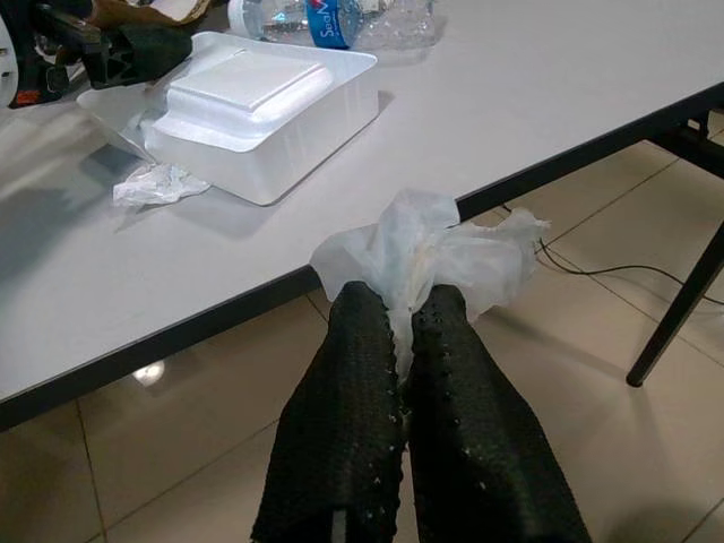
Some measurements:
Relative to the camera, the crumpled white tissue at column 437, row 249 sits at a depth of 91 millimetres.
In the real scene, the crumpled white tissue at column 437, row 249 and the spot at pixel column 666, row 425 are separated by 928 millimetres, point to point.
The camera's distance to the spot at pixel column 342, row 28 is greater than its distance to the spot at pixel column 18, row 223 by 70 millimetres.
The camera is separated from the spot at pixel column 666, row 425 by 801 millimetres.
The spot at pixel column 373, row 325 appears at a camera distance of 73 millimetres.
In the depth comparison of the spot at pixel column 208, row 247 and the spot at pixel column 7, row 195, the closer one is the spot at pixel column 208, row 247.
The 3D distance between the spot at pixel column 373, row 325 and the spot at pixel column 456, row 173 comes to 168 millimetres.
